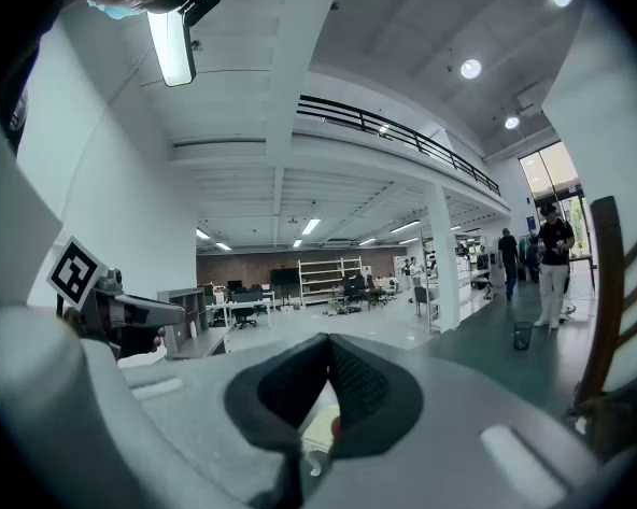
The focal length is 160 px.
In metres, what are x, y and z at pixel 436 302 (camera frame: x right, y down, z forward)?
(2.281, 0.954, 2.654)

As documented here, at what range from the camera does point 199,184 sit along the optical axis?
87.85 inches

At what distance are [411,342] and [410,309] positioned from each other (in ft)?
7.467

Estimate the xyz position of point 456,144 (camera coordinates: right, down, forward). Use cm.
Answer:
(426.7, -346.6, 349.2)

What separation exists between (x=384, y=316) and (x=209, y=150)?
506.3 cm

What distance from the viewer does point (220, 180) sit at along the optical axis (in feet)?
7.379

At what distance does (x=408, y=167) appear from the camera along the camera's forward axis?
2.067 m

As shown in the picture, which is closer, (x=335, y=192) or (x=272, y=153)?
(x=272, y=153)

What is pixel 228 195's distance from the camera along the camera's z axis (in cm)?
271.3

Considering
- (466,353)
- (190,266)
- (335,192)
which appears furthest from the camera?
(335,192)

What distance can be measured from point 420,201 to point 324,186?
257.3 centimetres

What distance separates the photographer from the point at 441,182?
7.514 feet

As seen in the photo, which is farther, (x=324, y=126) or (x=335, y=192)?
(x=335, y=192)

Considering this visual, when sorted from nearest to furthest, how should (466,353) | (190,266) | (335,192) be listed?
(466,353) < (190,266) < (335,192)

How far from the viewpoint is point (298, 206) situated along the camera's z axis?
3519 mm

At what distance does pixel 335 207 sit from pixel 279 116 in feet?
9.013

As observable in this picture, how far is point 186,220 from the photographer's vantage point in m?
1.969

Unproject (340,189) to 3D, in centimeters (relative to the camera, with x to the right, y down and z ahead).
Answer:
(41.2, -123.6, 296.1)

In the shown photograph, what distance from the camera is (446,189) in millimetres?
2384

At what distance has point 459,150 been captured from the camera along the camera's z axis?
3.488 meters

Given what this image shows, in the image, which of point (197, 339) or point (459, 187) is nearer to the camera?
point (197, 339)

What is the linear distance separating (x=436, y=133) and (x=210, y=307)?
826.1 centimetres

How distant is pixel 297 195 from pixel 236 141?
159.3 cm
